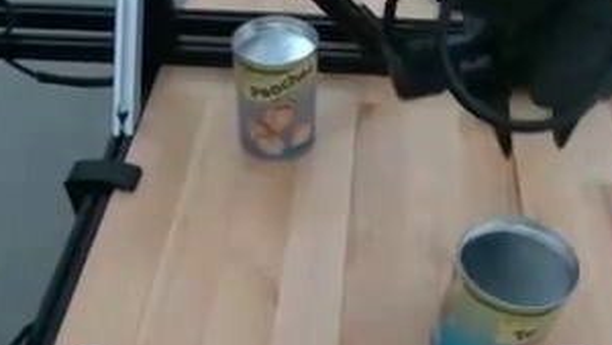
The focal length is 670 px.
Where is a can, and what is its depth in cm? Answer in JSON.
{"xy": [513, 286], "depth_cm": 36.8}
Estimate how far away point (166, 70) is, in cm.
66.8
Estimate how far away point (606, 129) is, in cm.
59.3
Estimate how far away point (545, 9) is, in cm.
32.8
